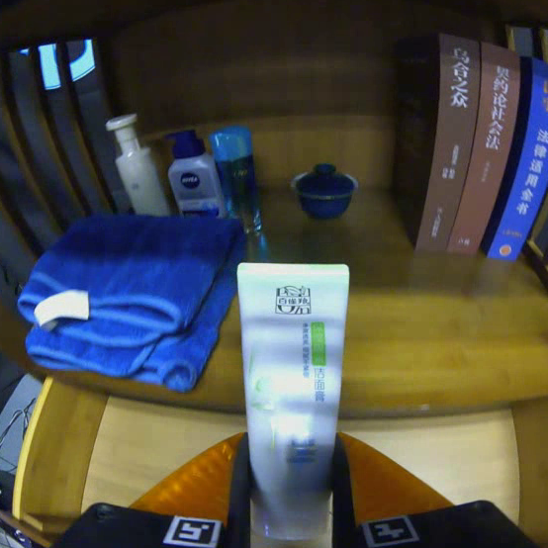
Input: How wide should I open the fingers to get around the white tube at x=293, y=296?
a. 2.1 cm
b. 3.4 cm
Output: b
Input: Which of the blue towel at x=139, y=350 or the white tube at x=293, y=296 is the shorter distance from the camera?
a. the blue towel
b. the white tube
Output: b
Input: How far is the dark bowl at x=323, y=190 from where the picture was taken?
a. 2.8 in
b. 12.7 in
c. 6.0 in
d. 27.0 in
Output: b
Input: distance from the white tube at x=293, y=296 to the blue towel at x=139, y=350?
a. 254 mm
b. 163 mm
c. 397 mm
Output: b
